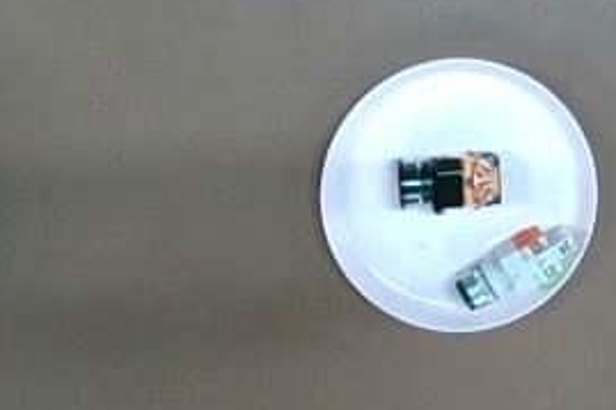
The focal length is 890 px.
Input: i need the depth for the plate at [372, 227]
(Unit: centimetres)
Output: 60.4 centimetres
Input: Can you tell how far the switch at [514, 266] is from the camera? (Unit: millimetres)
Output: 592 millimetres
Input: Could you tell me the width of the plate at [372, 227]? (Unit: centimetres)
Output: 18.6 centimetres
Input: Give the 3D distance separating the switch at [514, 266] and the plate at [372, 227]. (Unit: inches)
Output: 3.9 inches
